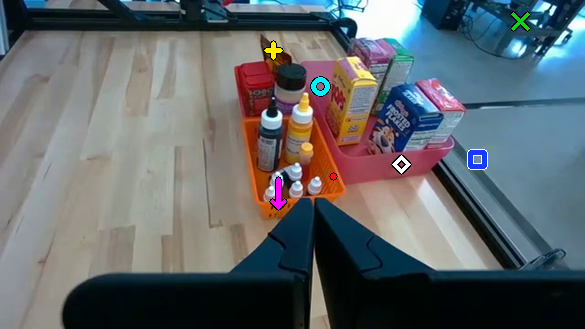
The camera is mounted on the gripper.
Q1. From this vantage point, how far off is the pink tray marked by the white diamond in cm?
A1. 43.8

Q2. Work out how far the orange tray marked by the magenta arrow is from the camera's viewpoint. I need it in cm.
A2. 37.1

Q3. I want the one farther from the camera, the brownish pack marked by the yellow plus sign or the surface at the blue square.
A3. surface at the blue square

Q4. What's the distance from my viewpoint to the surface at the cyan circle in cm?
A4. 57.4

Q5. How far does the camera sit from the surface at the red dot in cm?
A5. 38.9

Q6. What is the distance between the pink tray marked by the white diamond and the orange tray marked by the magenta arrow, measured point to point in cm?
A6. 19.9

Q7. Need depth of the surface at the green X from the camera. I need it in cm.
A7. 282.2

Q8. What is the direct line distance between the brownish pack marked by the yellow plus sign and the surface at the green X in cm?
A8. 345.5

